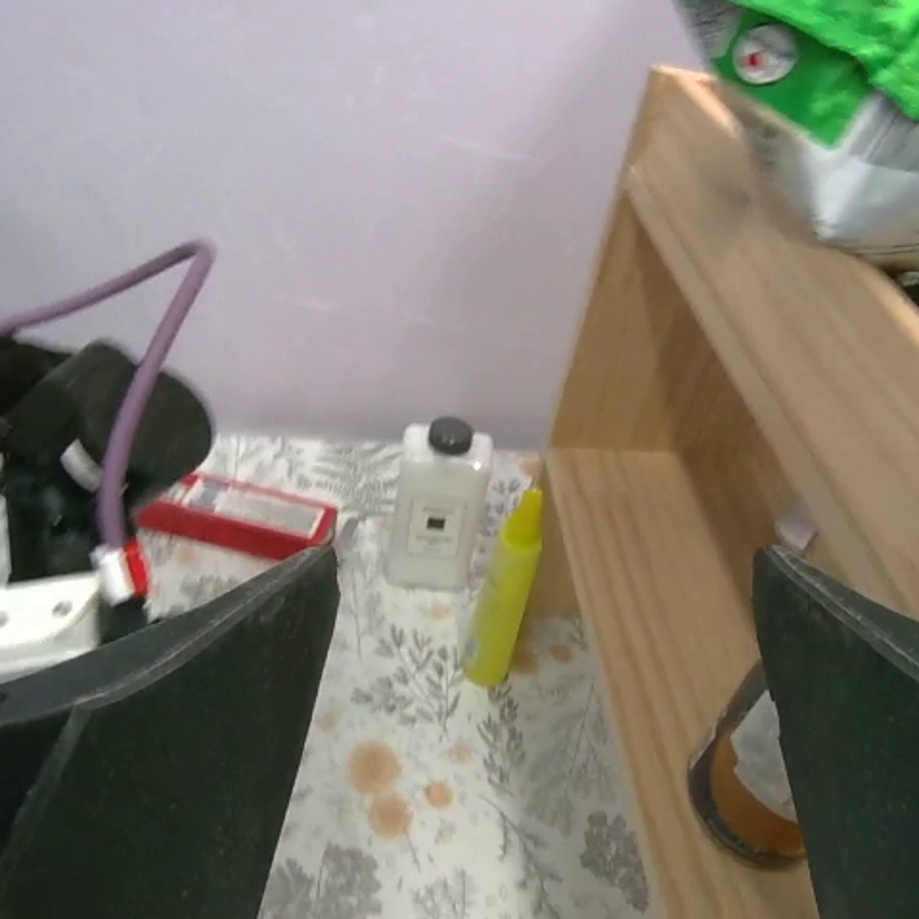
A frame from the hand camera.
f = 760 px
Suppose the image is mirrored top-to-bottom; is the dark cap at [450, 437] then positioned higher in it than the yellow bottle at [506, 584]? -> No
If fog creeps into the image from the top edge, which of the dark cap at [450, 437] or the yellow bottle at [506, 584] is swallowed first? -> The dark cap
